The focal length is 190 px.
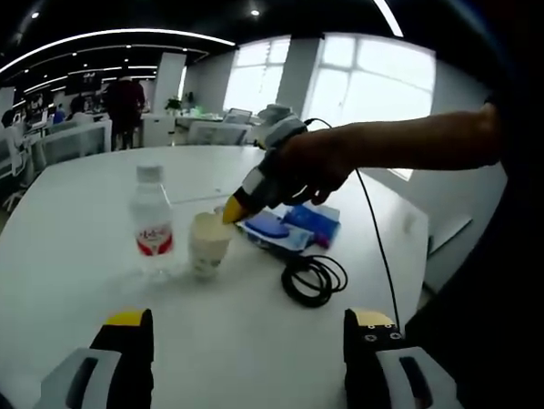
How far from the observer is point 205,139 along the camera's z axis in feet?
3.524

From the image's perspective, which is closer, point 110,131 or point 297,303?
point 297,303

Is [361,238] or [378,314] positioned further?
[361,238]

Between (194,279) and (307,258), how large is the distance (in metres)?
0.212

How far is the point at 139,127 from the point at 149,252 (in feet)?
9.337

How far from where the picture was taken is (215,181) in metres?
0.602

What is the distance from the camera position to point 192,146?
0.951 m

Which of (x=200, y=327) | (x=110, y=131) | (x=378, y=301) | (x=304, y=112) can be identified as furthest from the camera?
(x=304, y=112)

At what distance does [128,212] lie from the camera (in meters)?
0.365

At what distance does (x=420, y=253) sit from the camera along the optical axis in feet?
1.720

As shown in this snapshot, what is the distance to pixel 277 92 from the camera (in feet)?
10.816

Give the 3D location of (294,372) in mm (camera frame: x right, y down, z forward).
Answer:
(33, 209, 175)

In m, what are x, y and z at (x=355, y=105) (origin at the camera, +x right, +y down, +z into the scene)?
(1.219, -1.450, 2.353)

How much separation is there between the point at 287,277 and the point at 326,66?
3.395 meters

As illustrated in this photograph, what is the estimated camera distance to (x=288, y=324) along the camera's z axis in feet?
0.791

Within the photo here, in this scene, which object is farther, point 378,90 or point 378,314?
point 378,90

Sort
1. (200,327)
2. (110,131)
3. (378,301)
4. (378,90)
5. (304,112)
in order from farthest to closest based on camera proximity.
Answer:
(304,112)
(378,90)
(110,131)
(378,301)
(200,327)

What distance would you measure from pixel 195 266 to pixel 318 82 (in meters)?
3.397

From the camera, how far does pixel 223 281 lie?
0.935 ft

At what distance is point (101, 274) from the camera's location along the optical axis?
21.0 cm

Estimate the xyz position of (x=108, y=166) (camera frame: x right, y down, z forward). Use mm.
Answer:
(-648, -173, 562)

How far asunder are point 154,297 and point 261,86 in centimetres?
433.1

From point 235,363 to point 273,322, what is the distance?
3.36 inches
